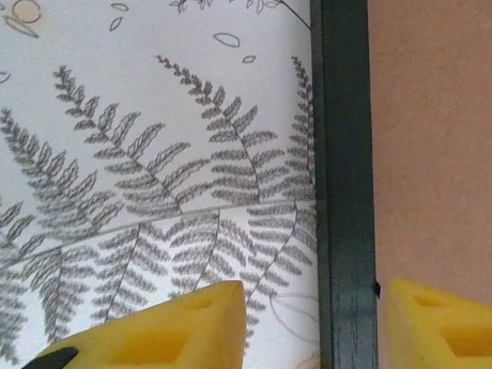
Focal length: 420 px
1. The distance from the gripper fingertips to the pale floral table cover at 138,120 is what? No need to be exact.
About 8 centimetres.
